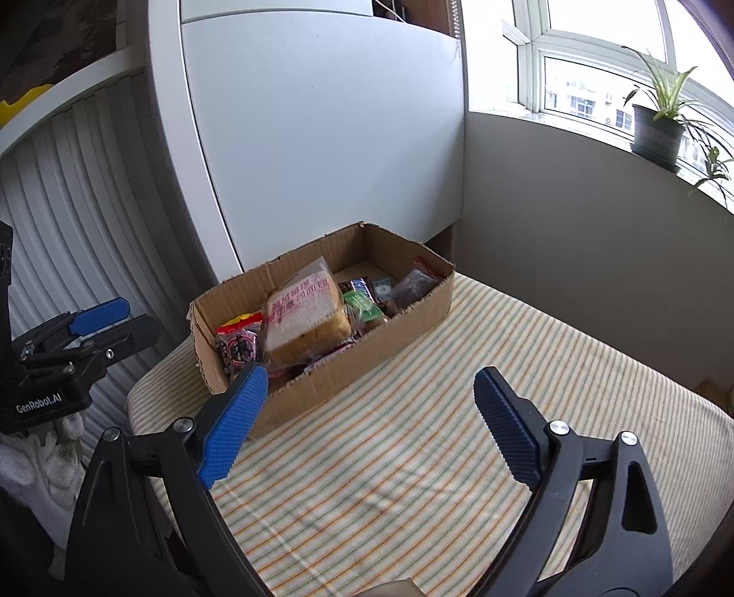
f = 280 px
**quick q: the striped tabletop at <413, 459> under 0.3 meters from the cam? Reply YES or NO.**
YES.

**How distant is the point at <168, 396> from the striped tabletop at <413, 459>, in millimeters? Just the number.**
247

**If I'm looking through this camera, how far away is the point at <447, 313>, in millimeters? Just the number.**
279

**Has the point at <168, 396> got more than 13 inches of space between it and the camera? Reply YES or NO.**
NO.

